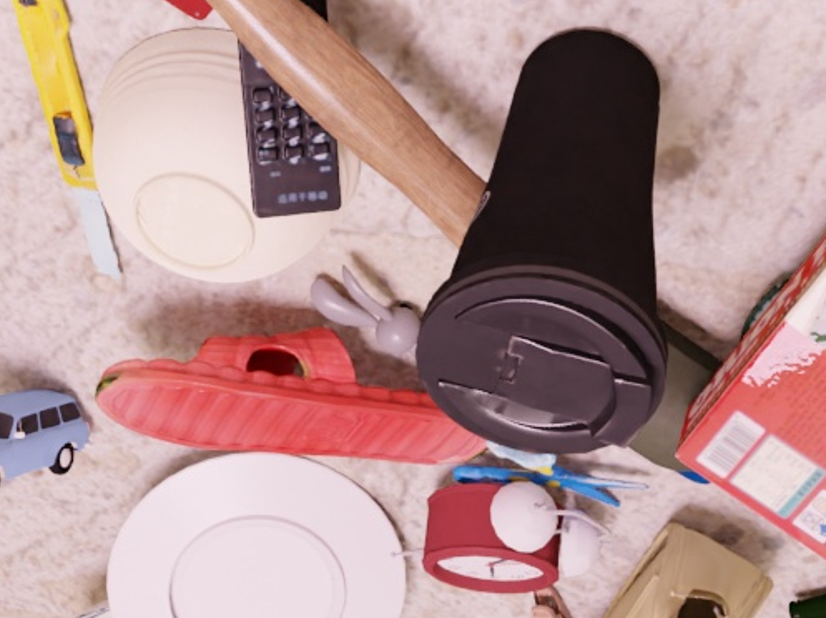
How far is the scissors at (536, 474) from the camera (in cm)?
96.8
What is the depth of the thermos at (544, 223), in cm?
70.7
